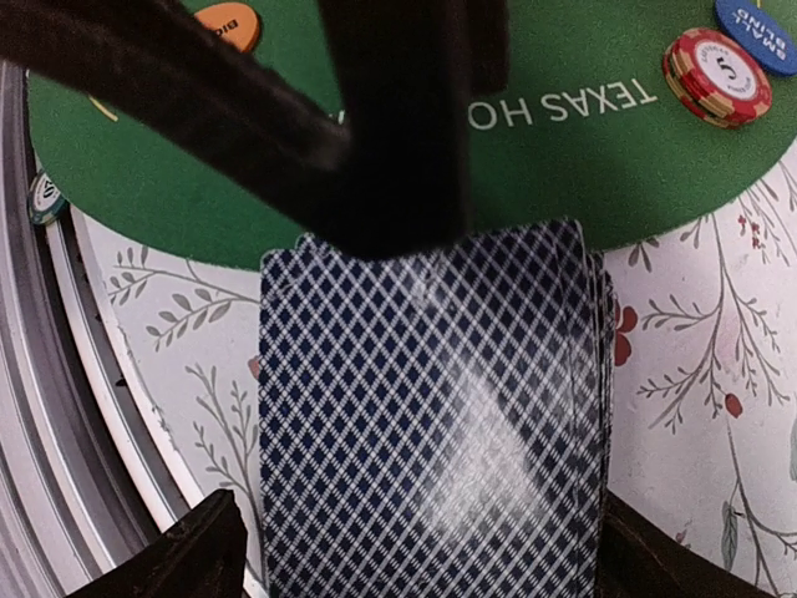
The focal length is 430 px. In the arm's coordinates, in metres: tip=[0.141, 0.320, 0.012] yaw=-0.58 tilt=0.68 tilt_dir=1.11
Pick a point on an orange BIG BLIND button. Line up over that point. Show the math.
Orange BIG BLIND button: at (233, 21)
Going straight down, the gripper lands at: (406, 514)
Error right in the image ≈ -0.063 m
Error up in the image ≈ 0.168 m
Image right, in the arm's axes = (cos(yaw), sin(yaw)) = (cos(-0.58), sin(-0.58)) = (0.836, -0.548)
Image up, in the arm's axes = (-sin(yaw), cos(yaw)) = (0.548, 0.836)
Move = error right · image right + error up · image up = -0.063 · (0.836, -0.548) + 0.168 · (0.548, 0.836) = (0.039, 0.175) m
Goal = tip + move = (0.141, 0.320) + (0.039, 0.175) = (0.180, 0.495) m
Distance to move = √(0.039² + 0.175²) = 0.179 m
Lined up before the move (within 0.02 m)? 0.179 ≥ 0.02, so no
